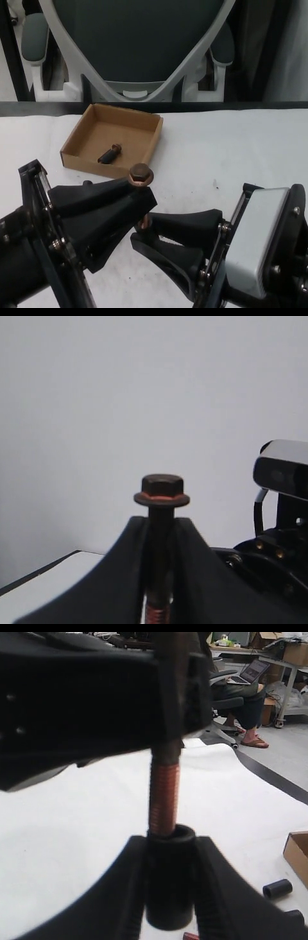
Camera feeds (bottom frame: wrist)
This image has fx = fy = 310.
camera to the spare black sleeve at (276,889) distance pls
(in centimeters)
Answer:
~38.7 centimeters
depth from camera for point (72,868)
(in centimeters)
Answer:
~41.5 centimeters
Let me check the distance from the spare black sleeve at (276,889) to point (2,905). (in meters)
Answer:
~0.317 meters
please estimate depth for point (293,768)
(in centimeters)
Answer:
~251.7 centimeters
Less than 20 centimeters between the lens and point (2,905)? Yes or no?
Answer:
No
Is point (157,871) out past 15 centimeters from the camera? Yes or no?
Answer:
No
